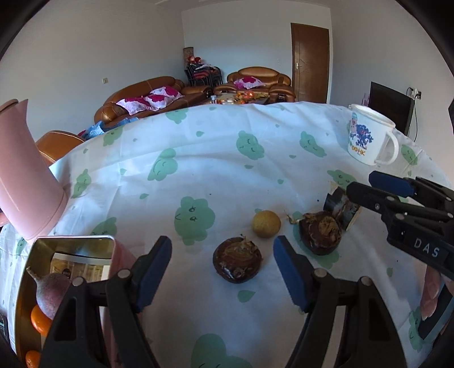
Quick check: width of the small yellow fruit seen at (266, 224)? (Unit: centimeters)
Just about 2.7 centimeters.
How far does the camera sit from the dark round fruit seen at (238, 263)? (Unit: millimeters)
Around 122 millimeters.
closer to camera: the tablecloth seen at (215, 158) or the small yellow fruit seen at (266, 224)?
Pretty sure it's the small yellow fruit.
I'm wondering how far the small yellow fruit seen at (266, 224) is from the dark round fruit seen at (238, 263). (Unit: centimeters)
Just about 4.7 centimeters.
